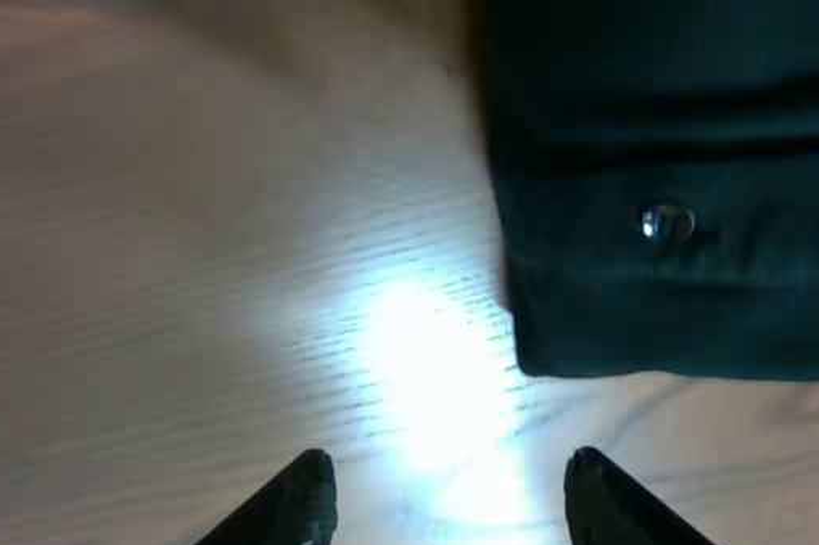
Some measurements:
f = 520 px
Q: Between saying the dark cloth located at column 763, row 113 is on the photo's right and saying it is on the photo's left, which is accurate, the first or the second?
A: the first
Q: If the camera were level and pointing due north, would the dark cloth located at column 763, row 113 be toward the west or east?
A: east
